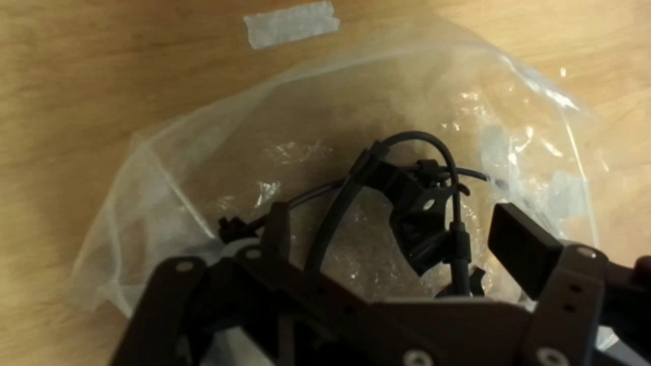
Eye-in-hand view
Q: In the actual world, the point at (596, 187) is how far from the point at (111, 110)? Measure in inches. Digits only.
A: 12.9
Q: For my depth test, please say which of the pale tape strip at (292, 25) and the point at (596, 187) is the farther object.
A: point at (596, 187)
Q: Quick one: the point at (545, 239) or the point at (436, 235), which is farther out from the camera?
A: point at (436, 235)
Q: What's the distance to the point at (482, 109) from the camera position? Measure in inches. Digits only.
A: 9.0
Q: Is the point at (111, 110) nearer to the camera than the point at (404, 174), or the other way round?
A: point at (111, 110)
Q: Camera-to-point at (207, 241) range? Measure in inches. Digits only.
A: 7.0
